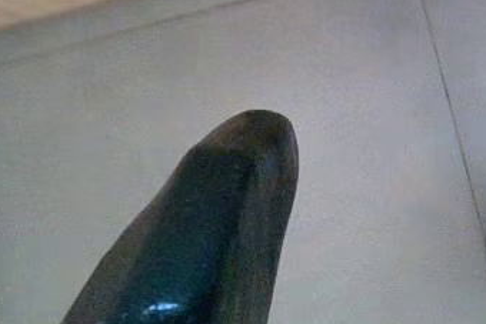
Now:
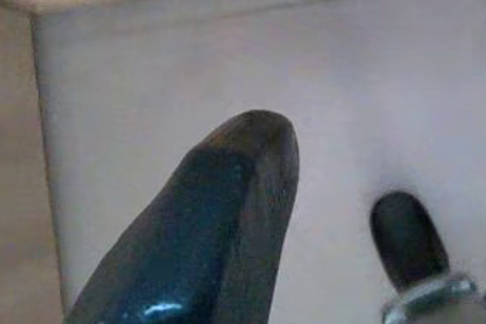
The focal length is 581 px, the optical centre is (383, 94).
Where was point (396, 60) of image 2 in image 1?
[297, 62]
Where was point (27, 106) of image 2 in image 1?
out of view
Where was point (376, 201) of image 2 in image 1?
hidden
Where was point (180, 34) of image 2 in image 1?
[76, 57]
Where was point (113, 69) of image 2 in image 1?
[11, 98]
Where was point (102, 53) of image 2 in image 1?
out of view
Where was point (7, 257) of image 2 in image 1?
out of view
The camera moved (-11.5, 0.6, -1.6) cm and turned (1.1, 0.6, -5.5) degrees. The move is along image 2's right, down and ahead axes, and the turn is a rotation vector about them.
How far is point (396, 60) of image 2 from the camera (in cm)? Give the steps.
In image 1: (297, 62)
Lens distortion: small
With the camera's turn undone = (297, 62) rotated by (-1.1, -0.6, 5.5) degrees = (294, 65)
Shift in x = 294 − 396 = -102 px
Pixels from centre = 294 − 383 = -89 px
Depth = (focal length × move right − pixels from centre × move ahead) / shift = (581 × (-11.5) − (-89) × (-1.6)) / (-102) = (-6681.5 − 142.4) / (-102) = -6823.9 / (-102) = 66.9 cm
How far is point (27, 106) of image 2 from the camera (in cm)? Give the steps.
In image 1: out of view, so can't triangulate
Estimated depth ≈ 63.4 cm
